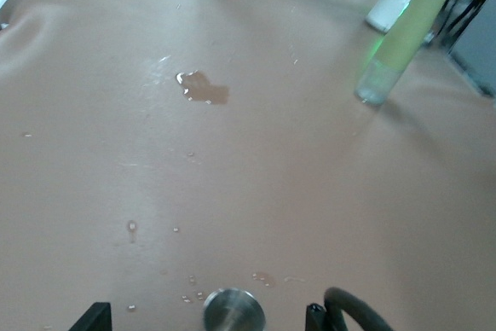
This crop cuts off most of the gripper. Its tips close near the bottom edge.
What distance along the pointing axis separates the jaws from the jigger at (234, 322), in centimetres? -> approximately 9.7 cm
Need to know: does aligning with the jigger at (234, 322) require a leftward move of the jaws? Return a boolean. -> false
